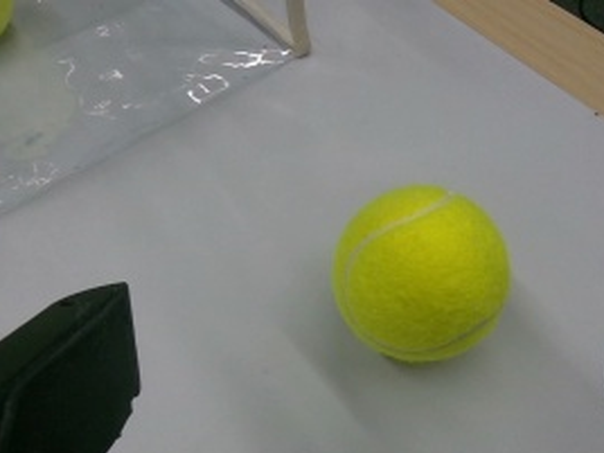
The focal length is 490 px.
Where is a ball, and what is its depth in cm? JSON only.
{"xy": [422, 271], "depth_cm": 15.7}
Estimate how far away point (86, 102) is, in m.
0.274
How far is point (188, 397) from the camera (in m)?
0.196
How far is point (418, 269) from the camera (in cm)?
15.8
